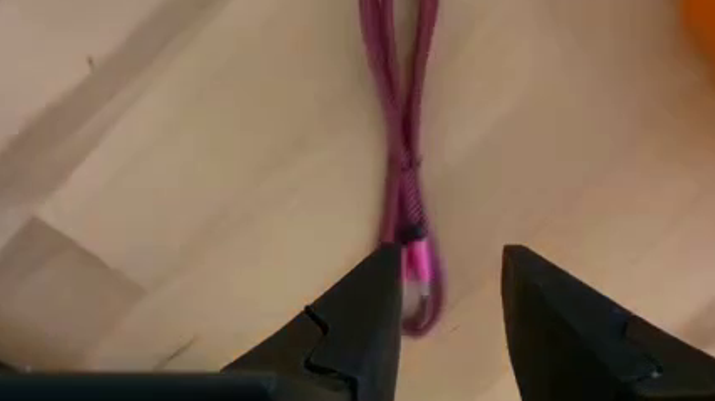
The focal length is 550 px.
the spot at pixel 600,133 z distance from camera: 205 millimetres
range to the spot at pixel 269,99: 188 millimetres
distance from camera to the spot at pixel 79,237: 201 millimetres
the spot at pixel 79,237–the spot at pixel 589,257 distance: 201 millimetres
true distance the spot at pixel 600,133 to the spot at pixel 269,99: 127 millimetres
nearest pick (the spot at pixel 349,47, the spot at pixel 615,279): the spot at pixel 349,47
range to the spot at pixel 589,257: 228 millimetres
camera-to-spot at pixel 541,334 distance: 81 millimetres
